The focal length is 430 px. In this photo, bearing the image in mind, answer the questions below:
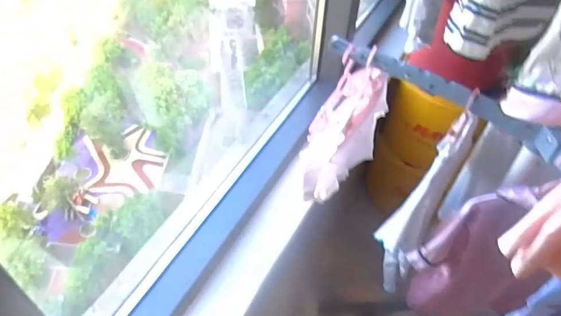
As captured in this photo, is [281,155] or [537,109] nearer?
[537,109]

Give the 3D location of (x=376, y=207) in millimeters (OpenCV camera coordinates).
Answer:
(370, 191, 1660)

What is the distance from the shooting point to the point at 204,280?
865 mm

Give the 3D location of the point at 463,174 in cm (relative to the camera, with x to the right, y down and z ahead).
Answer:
(45.9, 4.2, 108.1)

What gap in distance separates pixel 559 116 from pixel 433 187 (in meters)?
0.337

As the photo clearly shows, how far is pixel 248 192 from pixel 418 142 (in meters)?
0.712

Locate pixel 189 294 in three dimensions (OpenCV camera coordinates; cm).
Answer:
(-17.4, 26.0, 82.4)

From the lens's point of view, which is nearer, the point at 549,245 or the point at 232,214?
the point at 549,245

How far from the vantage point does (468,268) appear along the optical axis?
2.712 ft

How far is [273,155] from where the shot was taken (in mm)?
1051

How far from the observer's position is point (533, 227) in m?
0.422

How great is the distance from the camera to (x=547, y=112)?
454mm

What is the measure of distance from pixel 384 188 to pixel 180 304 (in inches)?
39.28

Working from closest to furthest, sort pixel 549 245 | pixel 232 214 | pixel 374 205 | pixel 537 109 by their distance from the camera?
1. pixel 549 245
2. pixel 537 109
3. pixel 232 214
4. pixel 374 205

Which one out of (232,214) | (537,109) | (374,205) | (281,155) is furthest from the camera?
(374,205)

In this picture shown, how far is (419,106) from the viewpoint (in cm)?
141.0

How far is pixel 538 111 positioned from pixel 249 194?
63.9 cm

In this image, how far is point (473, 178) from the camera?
105.4 cm

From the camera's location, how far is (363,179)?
1.696 m

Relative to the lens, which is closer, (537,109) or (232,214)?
(537,109)

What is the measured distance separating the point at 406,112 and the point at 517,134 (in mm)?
587

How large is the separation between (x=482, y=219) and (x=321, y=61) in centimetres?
64.5

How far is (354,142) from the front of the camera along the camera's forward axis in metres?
0.886
